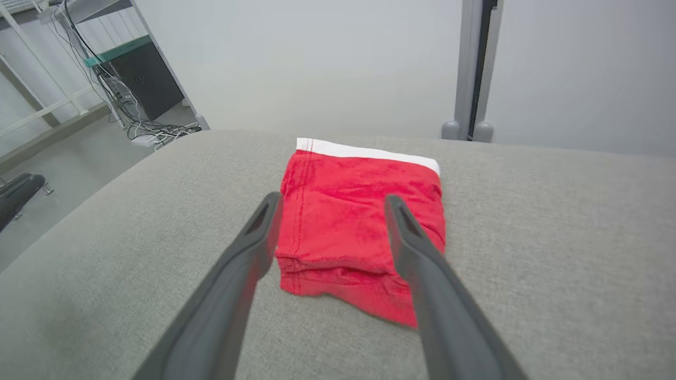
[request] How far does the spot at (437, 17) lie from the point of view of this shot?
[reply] About 49.5 cm
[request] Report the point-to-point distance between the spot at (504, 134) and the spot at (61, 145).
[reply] About 288.1 cm
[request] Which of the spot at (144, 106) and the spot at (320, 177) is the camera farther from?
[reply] The spot at (144, 106)
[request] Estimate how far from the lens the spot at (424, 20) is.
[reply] About 50.8 cm
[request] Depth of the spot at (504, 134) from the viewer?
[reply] About 58.4 cm
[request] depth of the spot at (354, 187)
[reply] About 24.9 cm
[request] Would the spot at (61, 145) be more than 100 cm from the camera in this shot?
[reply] Yes
